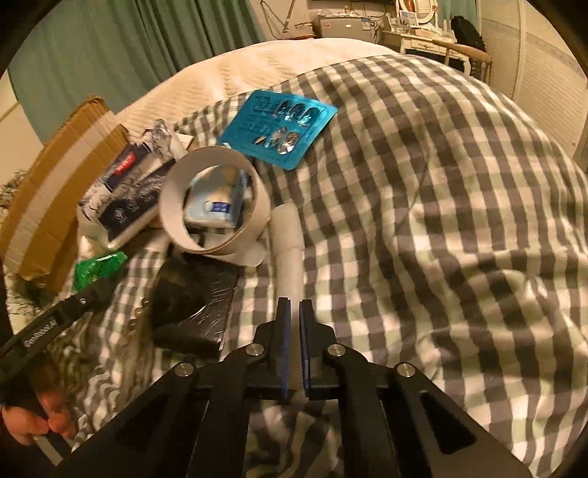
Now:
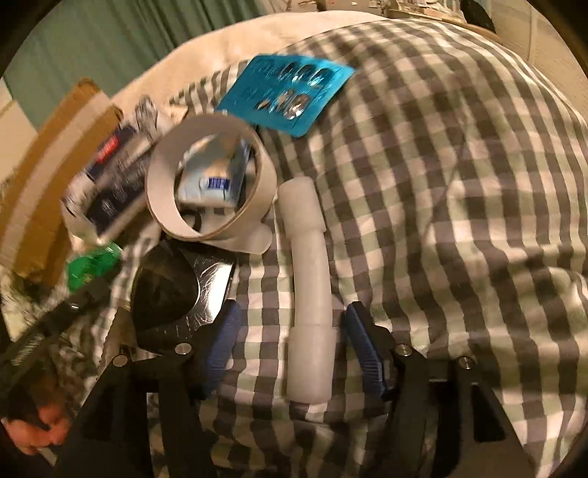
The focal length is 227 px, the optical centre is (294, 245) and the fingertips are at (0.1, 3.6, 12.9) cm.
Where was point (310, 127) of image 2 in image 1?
[299, 161]
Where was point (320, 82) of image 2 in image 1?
[308, 120]
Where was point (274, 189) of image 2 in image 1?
[267, 213]
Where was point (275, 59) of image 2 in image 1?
[271, 96]
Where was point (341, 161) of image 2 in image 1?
[325, 191]
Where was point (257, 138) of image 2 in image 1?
[254, 171]
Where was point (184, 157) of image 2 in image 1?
[191, 184]
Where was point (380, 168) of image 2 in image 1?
[357, 196]
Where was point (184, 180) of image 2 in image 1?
[190, 204]
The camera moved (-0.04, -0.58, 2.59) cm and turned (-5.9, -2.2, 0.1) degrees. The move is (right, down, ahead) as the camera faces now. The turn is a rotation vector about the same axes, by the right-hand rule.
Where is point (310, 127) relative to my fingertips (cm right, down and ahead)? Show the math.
Same point in image 1: (299, 161)
Lens distortion: too large to triangulate
Estimated depth ≈ 11.6 cm
Right of the camera ≈ 0.9 cm
Down from the camera ≈ -6.7 cm
From the fingertips = (right, down, depth) − fingertips = (0.9, -6.7, 11.6) − (0.1, 3.6, 12.9) = (0.8, -10.3, -1.3) cm
If I closed now, would that point be between the fingertips? no
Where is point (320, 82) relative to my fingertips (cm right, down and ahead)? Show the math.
Same point in image 1: (308, 120)
Lens distortion: too large to triangulate
Estimated depth ≈ 11.5 cm
Right of the camera ≈ 1.6 cm
Down from the camera ≈ -10.3 cm
From the fingertips = (right, down, depth) − fingertips = (1.6, -10.3, 11.5) − (0.1, 3.6, 12.9) = (1.5, -13.9, -1.4) cm
If I closed now, would that point be between the fingertips? no
